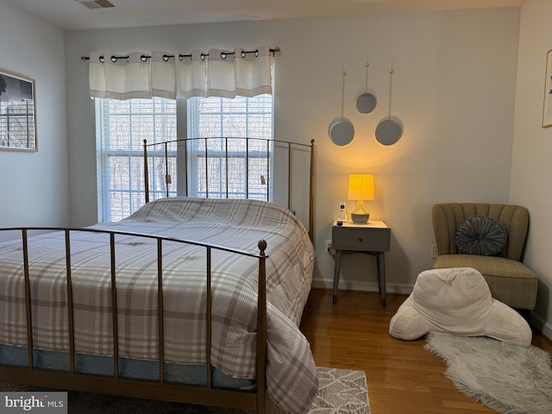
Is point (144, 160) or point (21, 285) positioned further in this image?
point (144, 160)

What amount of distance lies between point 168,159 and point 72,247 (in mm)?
1839

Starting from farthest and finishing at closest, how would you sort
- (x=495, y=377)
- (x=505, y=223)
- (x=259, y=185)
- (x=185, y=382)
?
(x=259, y=185) → (x=505, y=223) → (x=495, y=377) → (x=185, y=382)

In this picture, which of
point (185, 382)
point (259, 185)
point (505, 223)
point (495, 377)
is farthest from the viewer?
point (259, 185)

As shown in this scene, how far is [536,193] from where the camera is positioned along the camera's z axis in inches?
107

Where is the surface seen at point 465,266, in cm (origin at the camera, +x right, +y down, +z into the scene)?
(122, 39, 260)

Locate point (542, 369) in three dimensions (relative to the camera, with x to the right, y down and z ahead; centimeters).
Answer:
(134, 82, 203)

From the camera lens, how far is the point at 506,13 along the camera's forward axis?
3.05 metres

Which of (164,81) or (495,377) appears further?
(164,81)

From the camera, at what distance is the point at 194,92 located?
3367mm

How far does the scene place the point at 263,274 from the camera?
1.32 meters

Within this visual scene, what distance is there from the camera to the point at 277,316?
1.37 m

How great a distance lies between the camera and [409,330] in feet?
7.91

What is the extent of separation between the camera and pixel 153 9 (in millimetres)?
3143

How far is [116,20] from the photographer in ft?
11.1

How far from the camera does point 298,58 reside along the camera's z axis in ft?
11.0

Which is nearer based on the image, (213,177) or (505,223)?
(505,223)

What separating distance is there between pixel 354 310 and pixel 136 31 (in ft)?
9.73

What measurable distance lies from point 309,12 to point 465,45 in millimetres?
1238

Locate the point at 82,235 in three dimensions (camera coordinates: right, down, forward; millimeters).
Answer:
(-1076, 156, 2244)

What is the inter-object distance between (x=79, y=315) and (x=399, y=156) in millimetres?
2630

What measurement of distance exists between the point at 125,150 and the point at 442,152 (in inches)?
107

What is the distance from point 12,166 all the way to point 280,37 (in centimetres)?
236
